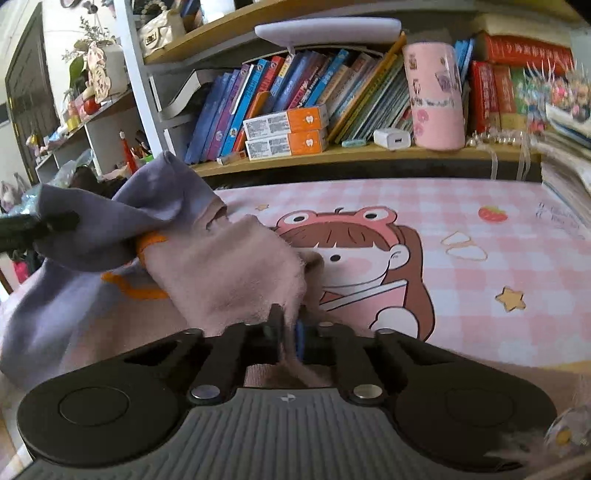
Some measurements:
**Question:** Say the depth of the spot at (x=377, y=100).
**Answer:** 0.402 m

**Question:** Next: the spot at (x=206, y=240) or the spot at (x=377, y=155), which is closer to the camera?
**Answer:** the spot at (x=206, y=240)

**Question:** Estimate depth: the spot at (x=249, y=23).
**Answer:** 0.383 m

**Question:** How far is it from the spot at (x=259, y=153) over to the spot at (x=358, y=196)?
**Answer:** 0.223 m

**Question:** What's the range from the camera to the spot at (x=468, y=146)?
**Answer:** 0.332 m

